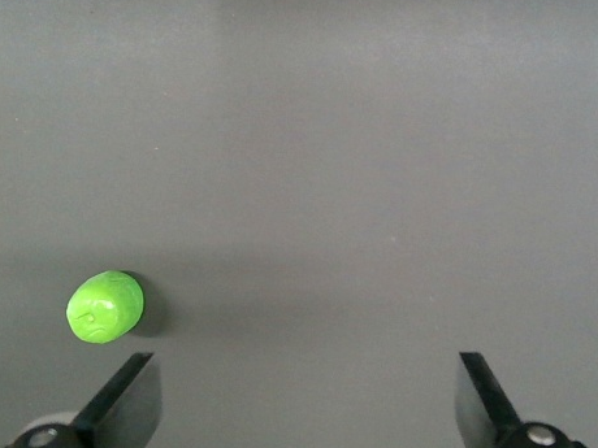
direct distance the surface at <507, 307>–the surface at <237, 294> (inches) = 13
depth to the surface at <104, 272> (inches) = 25
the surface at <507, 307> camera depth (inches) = 23
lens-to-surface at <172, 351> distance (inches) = 25
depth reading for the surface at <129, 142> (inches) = 23
